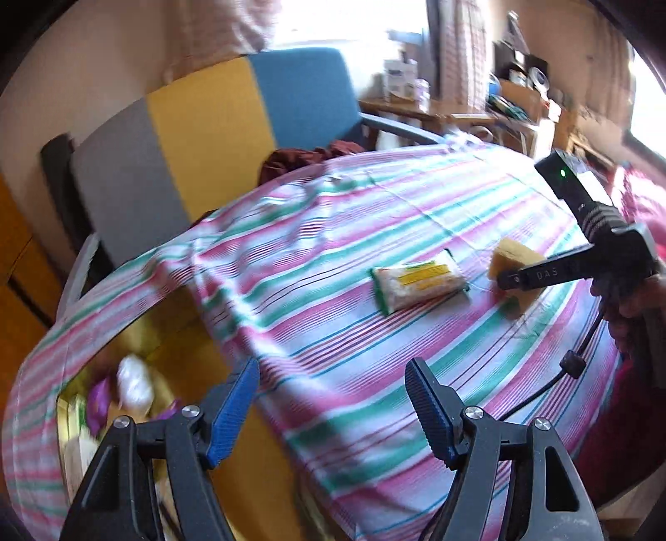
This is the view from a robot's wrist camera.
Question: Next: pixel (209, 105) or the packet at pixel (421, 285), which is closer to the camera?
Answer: The packet at pixel (421, 285) sits closer.

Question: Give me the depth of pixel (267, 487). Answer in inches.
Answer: Its depth is about 6.2 in.

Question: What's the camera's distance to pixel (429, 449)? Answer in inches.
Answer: It's about 6.3 in away.

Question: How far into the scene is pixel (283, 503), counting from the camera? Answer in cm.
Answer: It's 14.9 cm away.

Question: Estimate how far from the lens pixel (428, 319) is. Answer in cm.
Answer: It's 24.4 cm away.

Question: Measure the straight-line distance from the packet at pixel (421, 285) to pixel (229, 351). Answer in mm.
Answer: About 206 mm apart.

